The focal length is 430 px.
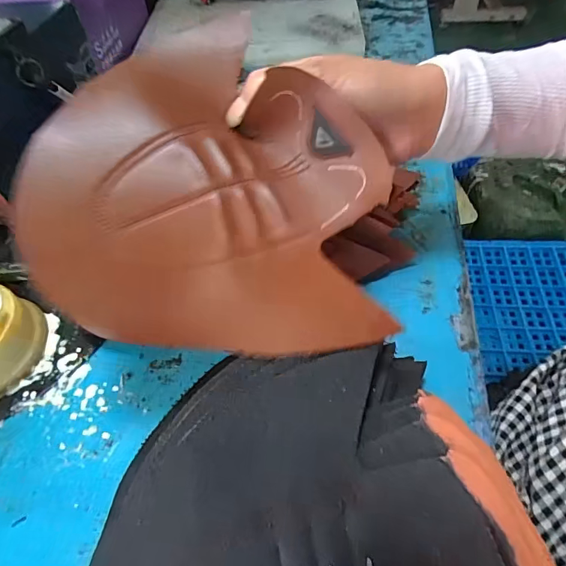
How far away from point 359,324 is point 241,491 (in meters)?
0.098

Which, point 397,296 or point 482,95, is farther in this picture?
point 397,296

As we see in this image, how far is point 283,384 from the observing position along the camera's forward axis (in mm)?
214

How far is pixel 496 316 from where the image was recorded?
2.548ft

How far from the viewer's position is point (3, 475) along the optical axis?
0.260 m

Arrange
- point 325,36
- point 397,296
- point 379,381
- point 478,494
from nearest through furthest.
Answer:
1. point 478,494
2. point 379,381
3. point 397,296
4. point 325,36

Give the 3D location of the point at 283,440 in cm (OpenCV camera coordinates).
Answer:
(0.0, 7.3, 20.0)

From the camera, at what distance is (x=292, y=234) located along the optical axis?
0.222m

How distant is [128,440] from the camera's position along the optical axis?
0.267 meters

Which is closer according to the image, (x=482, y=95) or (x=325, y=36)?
(x=482, y=95)

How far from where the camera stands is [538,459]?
0.285 m

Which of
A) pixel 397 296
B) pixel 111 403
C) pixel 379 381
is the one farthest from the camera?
pixel 397 296

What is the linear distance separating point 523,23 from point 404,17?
1.799 m

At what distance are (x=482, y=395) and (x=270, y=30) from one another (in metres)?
0.530

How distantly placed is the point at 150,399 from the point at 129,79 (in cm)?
19.2

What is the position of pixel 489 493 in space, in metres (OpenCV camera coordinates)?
(0.088, 0.090, 0.184)

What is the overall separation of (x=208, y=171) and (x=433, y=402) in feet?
0.545

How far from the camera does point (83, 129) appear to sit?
0.229 meters

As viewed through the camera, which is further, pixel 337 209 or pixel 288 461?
pixel 337 209

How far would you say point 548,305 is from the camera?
0.781 m

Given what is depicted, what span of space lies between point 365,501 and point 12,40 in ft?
1.425

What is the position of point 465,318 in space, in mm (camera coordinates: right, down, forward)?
(129, 25, 305)

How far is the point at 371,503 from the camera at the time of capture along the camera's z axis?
187 millimetres
